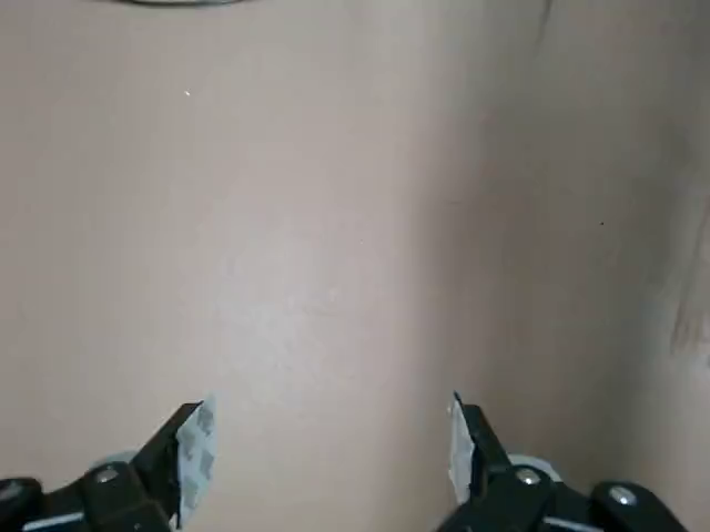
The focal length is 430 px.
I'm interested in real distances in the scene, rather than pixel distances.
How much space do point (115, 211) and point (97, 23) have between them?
0.226 meters

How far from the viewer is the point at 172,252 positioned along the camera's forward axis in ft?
1.825

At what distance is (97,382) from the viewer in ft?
1.920

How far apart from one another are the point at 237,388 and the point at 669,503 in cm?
60.3

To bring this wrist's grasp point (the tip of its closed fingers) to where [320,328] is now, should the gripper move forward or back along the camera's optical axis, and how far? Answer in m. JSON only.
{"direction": "forward", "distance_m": 0.407}

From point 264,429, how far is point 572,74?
597 millimetres

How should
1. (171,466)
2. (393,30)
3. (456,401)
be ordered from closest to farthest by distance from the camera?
1. (171,466)
2. (393,30)
3. (456,401)

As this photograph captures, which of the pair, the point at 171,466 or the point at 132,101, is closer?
the point at 171,466

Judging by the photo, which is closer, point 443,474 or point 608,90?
point 608,90

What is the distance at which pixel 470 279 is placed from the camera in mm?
548

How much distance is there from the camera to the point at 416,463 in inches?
23.03

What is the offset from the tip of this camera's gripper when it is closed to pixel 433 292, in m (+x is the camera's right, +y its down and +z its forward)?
(0.106, -0.025, 0.396)

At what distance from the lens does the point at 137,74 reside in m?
0.526

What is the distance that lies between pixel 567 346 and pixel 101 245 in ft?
2.036

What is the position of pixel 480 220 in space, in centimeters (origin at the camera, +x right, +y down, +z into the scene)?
(15.5, -6.5, 53.7)

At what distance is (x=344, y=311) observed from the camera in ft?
1.835

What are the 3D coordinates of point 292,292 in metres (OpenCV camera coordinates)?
(-0.084, 0.026, 0.558)

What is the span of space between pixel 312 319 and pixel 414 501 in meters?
0.292

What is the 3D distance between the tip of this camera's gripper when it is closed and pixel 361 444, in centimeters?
46.6

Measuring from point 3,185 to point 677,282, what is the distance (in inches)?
34.24

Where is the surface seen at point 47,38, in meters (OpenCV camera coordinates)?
(-0.380, -0.287, 0.524)

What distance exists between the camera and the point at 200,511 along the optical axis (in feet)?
1.992

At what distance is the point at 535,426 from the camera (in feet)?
1.874

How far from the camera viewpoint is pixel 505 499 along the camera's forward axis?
0.088m

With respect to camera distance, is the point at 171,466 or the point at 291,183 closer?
the point at 171,466

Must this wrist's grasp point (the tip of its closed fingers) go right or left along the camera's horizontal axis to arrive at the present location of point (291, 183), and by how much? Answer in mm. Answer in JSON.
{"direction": "left", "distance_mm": 74}

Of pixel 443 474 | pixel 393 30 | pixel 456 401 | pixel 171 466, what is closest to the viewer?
pixel 171 466
